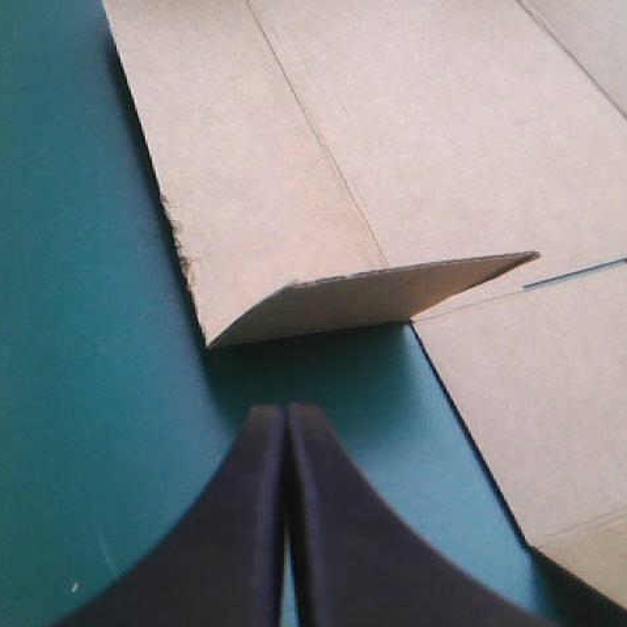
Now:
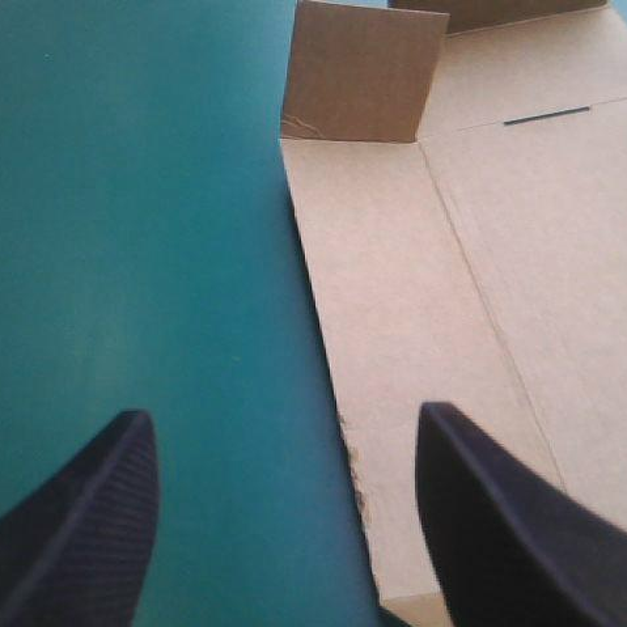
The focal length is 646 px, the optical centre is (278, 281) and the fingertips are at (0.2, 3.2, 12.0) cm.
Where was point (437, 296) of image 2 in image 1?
[260, 105]
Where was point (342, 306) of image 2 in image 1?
[163, 105]
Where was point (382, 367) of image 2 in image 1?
[206, 156]
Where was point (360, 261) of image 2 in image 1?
[181, 70]
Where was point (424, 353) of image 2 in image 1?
[248, 148]
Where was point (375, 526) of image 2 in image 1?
[200, 285]
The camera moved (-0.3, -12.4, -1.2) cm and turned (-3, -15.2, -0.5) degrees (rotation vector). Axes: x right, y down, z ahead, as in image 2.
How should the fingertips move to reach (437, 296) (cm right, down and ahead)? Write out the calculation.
Same point in image 1: (260, 105)
Lens distortion: small
Corrected for the turn = (260, 105) rotated by (3, 15.2, 0.5) degrees = (437, 63)
Shift in y = 63 − 296 = -233 px
Pixels from centre = 63 − 281 = -218 px
Depth = (focal length × move down − pixels from centre × move ahead) / shift = (646 × (-12.4) − (-218) × (-1.2)) / (-233) = (-8010.4 − 261.6) / (-233) = -8272 / (-233) = 35.5 cm
Right of the camera = (x − centre x) × depth / focal length = (437 − 278) × 35.5 / 646 = 8.7 cm
Down from the camera = (y − centre y) × depth / focal length = (296 − 281) × 35.5 / 646 = 0.8 cm
Offset = (right, down, depth) − fingertips = (8.7, 0.8, 35.5) − (0.2, 3.2, 12.0) = (8.5, -2.4, 23.5) cm
Would the fingertips close on that exact spot? no
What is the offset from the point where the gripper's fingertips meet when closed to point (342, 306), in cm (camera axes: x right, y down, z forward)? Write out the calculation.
Same point in image 1: (163, 105)
Lens distortion: small
Corrected for the turn = (163, 105) rotated by (3, 15.2, 0.5) degrees = (337, 70)
Shift in y = 70 − 306 = -236 px
Pixels from centre = 70 − 281 = -211 px
Depth = (focal length × move down − pixels from centre × move ahead) / shift = (646 × (-12.4) − (-211) × (-1.2)) / (-236) = (-8010.4 − 253.2) / (-236) = -8263.6 / (-236) = 35.0 cm
Right of the camera = (x − centre x) × depth / focal length = (342 − 278) × 35.0 / 646 = 3.5 cm
Down from the camera = (y − centre y) × depth / focal length = (306 − 281) × 35.0 / 646 = 1.4 cm
Offset = (right, down, depth) − fingertips = (3.5, 1.4, 35.0) − (0.2, 3.2, 12.0) = (3.3, -1.8, 23.0) cm
Would the fingertips close on that exact spot? no
